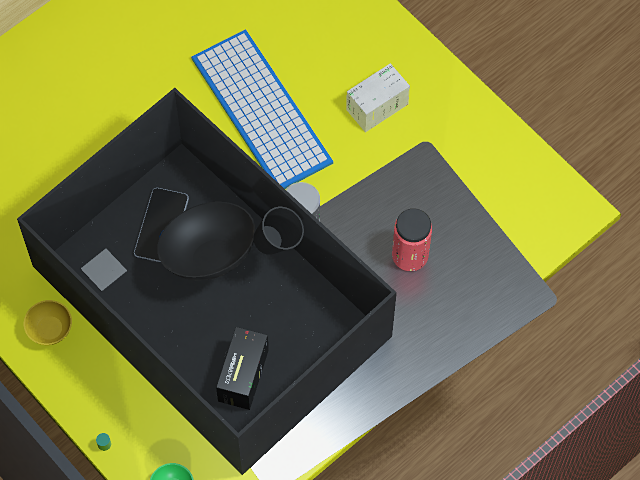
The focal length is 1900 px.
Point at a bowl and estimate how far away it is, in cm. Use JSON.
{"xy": [47, 322], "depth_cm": 368.5}
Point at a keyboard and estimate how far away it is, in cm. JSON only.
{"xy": [262, 109], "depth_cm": 387.0}
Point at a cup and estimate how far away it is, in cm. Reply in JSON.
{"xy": [278, 231], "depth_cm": 362.0}
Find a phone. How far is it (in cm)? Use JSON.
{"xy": [157, 220], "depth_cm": 376.7}
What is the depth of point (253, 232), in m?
3.62
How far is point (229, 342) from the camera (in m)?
3.67
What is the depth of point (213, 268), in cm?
363.9
